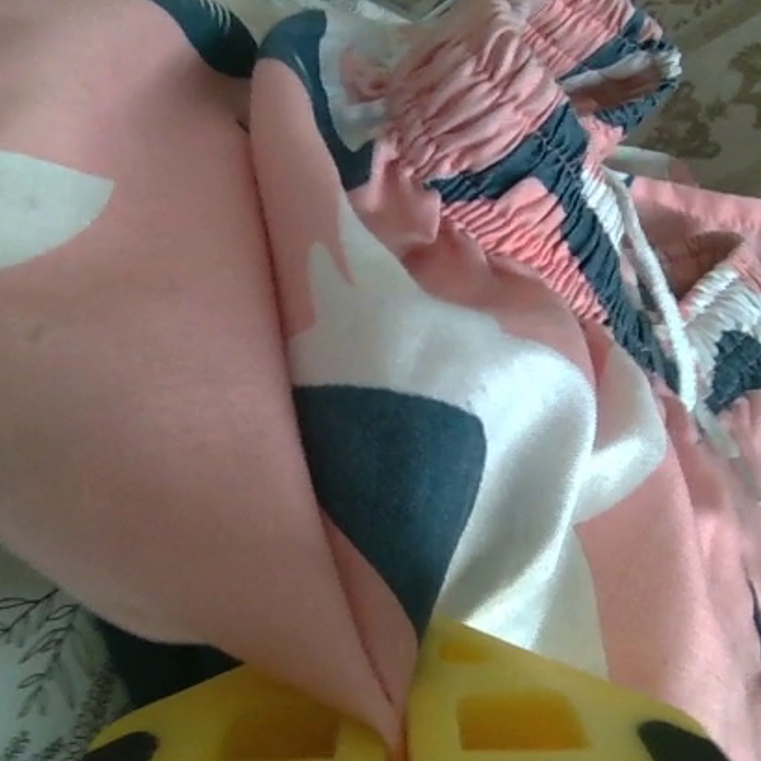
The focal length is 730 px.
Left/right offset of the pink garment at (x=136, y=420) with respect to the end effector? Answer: Left: 2.6 cm.
